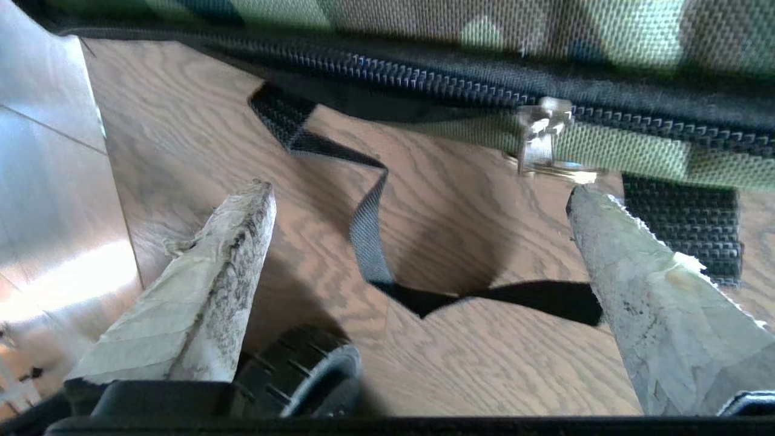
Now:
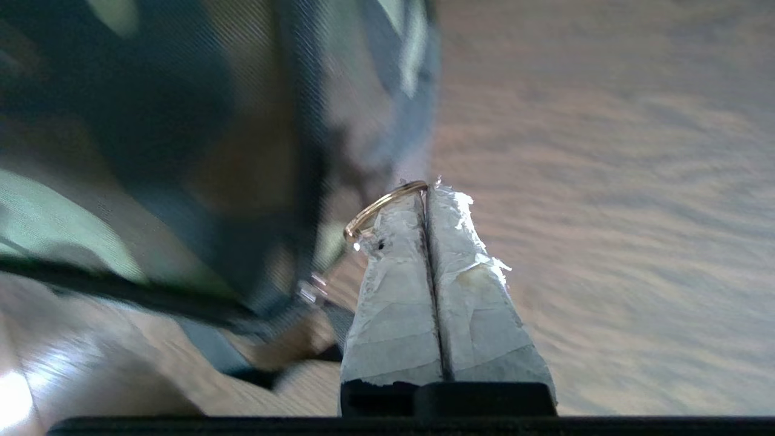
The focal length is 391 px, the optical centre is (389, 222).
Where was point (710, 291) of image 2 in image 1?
out of view
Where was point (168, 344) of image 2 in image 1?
[312, 245]
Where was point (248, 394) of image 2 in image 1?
[413, 320]
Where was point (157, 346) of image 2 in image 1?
[297, 244]
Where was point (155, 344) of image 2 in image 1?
[295, 242]
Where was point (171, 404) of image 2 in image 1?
[301, 313]
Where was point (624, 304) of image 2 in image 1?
out of view
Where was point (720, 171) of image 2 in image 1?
out of view
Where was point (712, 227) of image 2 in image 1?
out of view
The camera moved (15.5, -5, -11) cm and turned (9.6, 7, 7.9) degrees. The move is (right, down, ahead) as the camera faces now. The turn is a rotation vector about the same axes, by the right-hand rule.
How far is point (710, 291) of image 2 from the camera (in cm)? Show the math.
Same point in image 1: out of view, so can't triangulate
Estimated depth ≈ 24.2 cm
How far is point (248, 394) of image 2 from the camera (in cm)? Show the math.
Same point in image 1: (413, 320)
Lens distortion: small
Corrected for the turn = (413, 320) rotated by (-9.6, -7, -7.9) degrees = (384, 392)
Shift in x = 384 - 248 = 136 px
Pixels from centre = 384 - 389 = -5 px
Depth = (focal length · move right - pixels from centre · move ahead) / shift = (391 · 15.5 - (-5) · (-11)) / 136 = (6060.5 - 55) / 136 = 6005.5 / 136 = 44.2 cm
